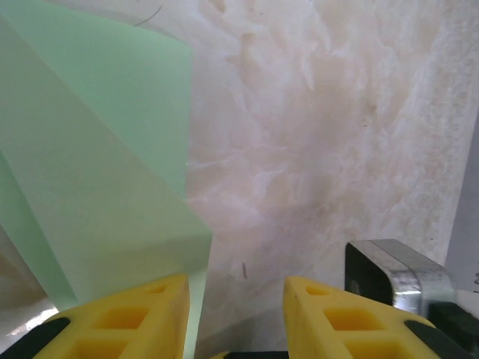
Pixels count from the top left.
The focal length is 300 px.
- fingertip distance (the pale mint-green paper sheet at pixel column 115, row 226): 1.7 in.
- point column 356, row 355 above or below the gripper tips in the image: Below.
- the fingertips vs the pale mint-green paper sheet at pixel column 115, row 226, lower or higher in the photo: Lower.
